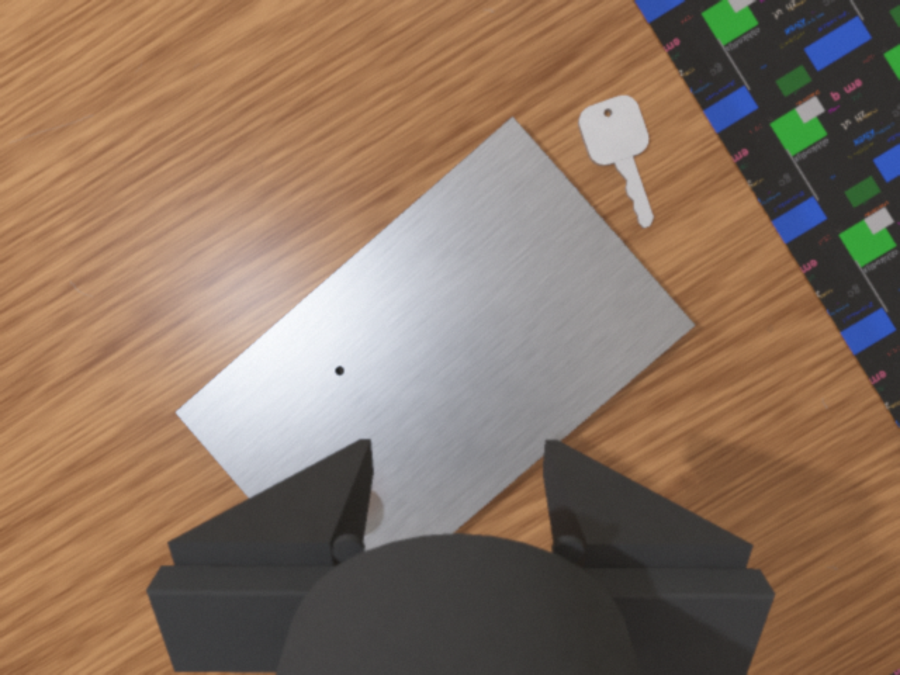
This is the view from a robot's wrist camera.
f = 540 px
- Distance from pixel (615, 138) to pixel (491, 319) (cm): 10.1
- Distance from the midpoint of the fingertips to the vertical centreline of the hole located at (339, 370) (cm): 5.6
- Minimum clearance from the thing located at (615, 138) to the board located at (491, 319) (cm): 1.5
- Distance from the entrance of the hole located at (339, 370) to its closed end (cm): 0.9
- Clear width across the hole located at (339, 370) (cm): 0.5
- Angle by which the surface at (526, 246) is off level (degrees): 0
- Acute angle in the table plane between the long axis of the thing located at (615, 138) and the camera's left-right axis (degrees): 71
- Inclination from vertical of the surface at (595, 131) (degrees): 90
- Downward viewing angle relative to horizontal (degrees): 89
